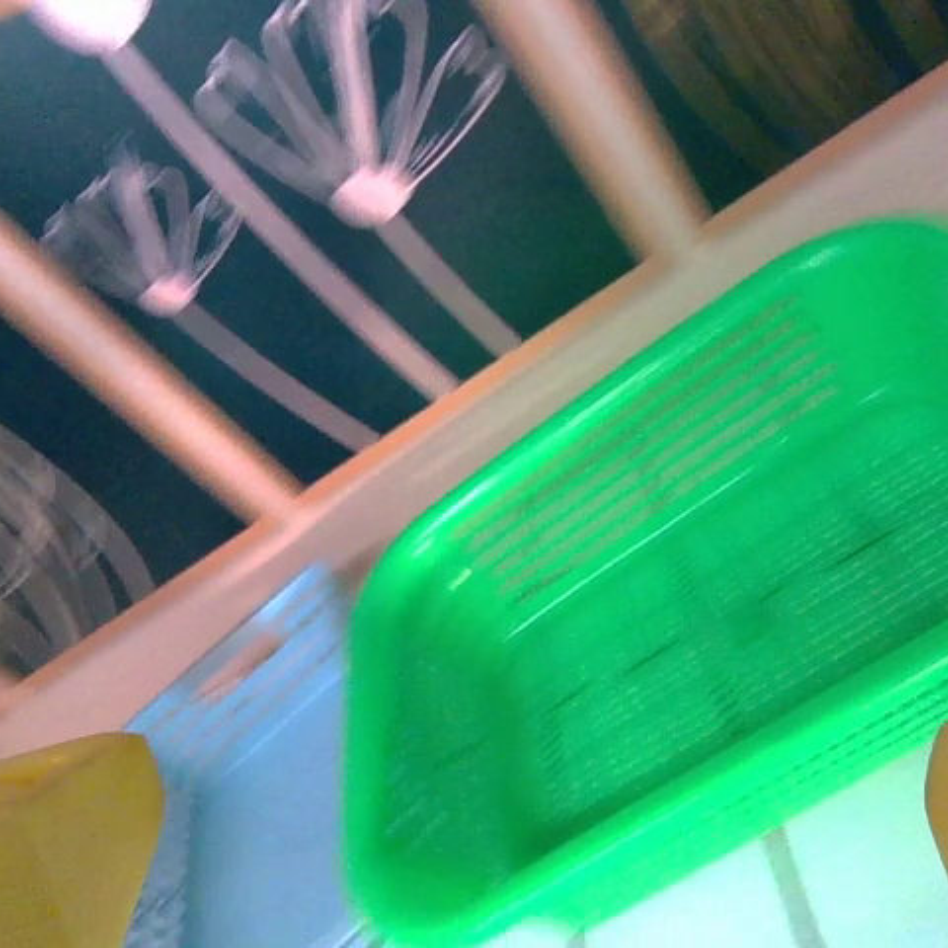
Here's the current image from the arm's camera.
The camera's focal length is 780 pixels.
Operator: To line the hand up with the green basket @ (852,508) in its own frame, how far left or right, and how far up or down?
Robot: right by 171 mm and down by 122 mm
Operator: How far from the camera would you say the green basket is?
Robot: 408 mm
